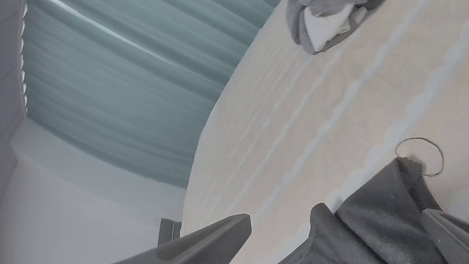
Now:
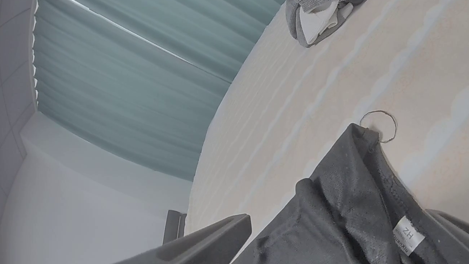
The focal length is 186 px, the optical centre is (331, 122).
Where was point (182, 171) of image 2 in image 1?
[176, 179]
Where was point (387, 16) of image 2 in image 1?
[412, 24]
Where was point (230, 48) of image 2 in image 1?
[222, 52]
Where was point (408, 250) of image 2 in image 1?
out of view
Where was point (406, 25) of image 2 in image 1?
[439, 36]
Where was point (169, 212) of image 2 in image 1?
[162, 221]
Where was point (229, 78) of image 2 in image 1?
[221, 83]
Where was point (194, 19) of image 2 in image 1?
[185, 22]
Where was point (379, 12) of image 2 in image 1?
[401, 19]
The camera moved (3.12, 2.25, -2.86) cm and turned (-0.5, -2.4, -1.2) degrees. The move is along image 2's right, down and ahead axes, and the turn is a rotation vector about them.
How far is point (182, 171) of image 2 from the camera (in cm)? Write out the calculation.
In image 1: (176, 179)
Lens distortion: too large to triangulate
Estimated depth ≈ 184.5 cm
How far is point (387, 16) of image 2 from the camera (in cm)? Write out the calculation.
In image 1: (412, 24)
Lens distortion: too large to triangulate
Estimated depth ≈ 20.6 cm
